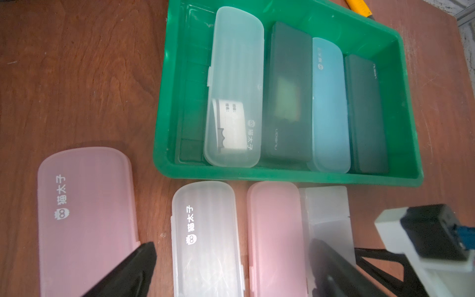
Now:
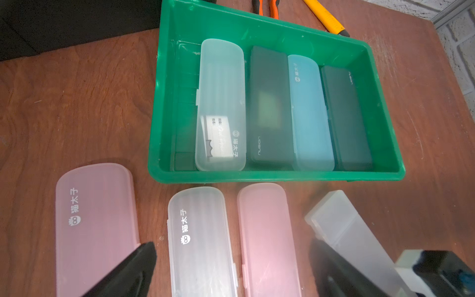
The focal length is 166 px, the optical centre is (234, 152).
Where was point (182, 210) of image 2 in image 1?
[188, 207]
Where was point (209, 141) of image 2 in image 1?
[221, 130]
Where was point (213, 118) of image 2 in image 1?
[227, 103]
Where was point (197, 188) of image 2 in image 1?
[205, 182]
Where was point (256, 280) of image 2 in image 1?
[263, 282]
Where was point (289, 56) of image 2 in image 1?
[314, 39]
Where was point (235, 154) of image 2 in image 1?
[249, 147]
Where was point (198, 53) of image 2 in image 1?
[211, 23]
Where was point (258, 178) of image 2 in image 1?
[279, 178]
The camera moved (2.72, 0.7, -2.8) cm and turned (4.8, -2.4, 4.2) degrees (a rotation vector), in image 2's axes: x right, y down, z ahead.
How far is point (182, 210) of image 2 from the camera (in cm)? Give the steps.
Match in image 1: (188, 207)
Lens distortion: small
Corrected for the turn = (188, 207) rotated by (-4.8, 2.4, -4.2) degrees = (199, 225)
Parallax in x = 199 - 182 = 17 px
Pixels from centre = 199 - 234 = -35 px
Depth = (focal length × move right - pixels from centre × move ahead) / parallax = (166 × 2.72 - (-35) × (-2.8)) / 17 = (451.52 - 98) / 17 = 353.52 / 17 = 20.8 cm
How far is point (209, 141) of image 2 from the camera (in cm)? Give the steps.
Match in image 1: (221, 130)
Lens distortion: small
Corrected for the turn = (221, 130) rotated by (-4.8, 2.4, -4.2) degrees = (227, 145)
Parallax in x = 227 - 209 = 18 px
Pixels from centre = 227 - 234 = -7 px
Depth = (focal length × move right - pixels from centre × move ahead) / parallax = (166 × 2.72 - (-7) × (-2.8)) / 18 = (451.52 - 19.6) / 18 = 431.92 / 18 = 24.0 cm
